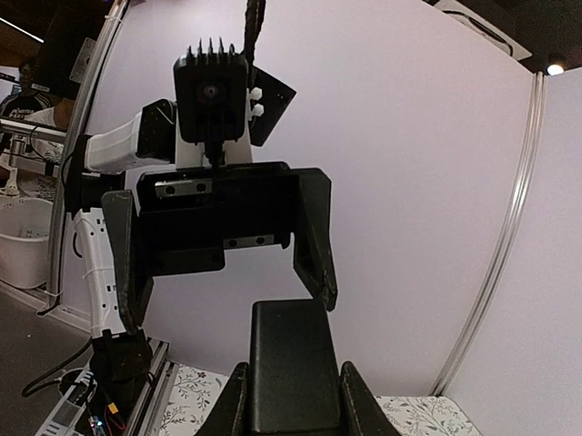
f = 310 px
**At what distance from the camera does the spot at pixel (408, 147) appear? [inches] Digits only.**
24.2

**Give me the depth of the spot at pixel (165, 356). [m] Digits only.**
0.605

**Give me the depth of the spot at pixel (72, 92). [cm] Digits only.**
58.7

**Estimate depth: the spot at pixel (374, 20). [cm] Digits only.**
56.1

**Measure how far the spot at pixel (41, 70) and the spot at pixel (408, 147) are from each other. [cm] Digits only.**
85.7

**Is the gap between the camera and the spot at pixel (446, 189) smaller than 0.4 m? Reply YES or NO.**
NO

